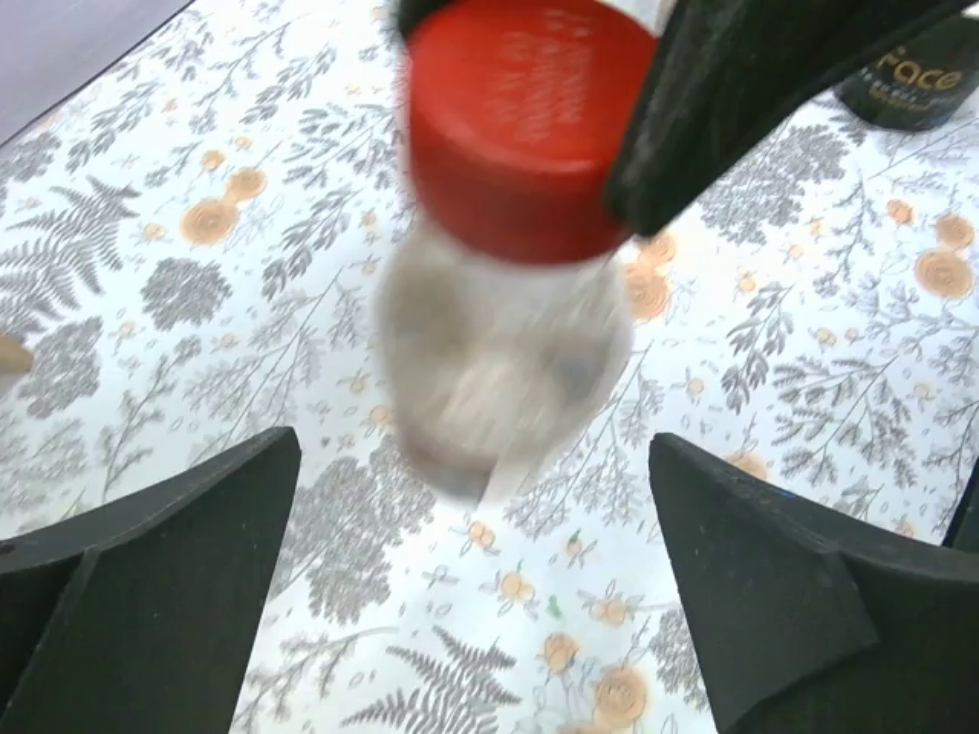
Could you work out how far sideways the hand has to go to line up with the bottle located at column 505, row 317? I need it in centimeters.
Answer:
Right 0.7cm
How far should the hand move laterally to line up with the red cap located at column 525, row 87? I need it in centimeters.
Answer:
Right 0.8cm
